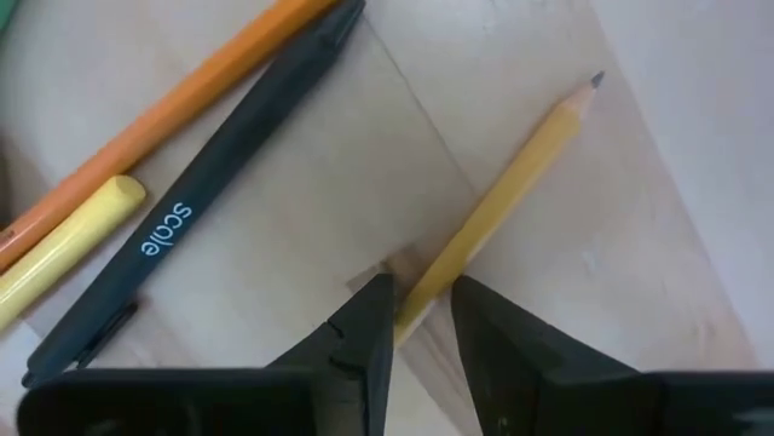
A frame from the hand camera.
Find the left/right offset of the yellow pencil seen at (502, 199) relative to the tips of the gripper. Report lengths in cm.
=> Close to 2.0 centimetres to the right.
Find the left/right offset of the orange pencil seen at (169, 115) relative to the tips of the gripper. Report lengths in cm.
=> Close to 6.6 centimetres to the left.
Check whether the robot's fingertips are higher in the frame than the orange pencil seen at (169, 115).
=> No.
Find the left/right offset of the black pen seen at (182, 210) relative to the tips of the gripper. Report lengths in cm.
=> Close to 6.4 centimetres to the left.
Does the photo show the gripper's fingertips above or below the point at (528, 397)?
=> The gripper's fingertips appear above the point at (528, 397) in the photo.
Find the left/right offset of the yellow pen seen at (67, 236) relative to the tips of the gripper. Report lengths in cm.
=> Close to 9.7 centimetres to the left.
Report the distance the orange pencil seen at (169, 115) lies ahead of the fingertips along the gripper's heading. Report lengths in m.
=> 0.006 metres forward.
